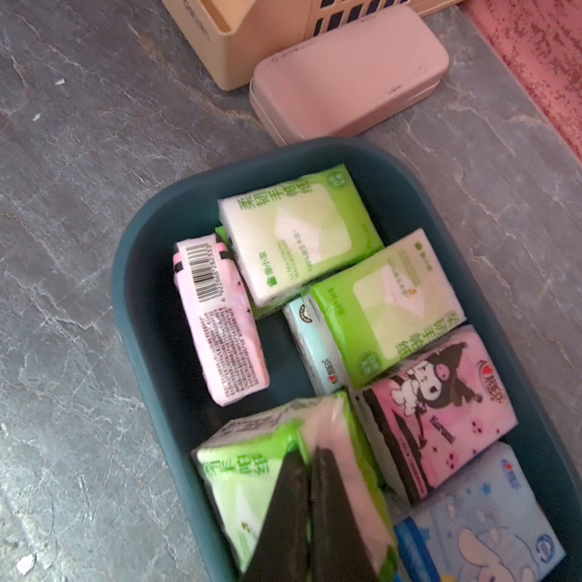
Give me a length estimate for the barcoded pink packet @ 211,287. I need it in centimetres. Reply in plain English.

The object referred to as the barcoded pink packet @ 211,287 is roughly 7.1 centimetres long.

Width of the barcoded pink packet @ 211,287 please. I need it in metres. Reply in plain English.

The real-world width of the barcoded pink packet @ 211,287 is close to 0.028 metres.

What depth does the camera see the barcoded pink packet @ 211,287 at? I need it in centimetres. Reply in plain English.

The barcoded pink packet @ 211,287 is at a depth of 15.1 centimetres.

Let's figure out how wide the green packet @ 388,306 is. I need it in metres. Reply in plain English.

Width-wise, the green packet @ 388,306 comes in at 0.050 metres.

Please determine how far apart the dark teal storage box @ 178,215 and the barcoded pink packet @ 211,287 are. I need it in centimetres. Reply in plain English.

Measured in 3D, the distance from the dark teal storage box @ 178,215 to the barcoded pink packet @ 211,287 is 3.7 centimetres.

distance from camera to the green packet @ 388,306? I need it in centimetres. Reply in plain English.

Relative to the camera, the green packet @ 388,306 sits at a depth of 16.5 centimetres.

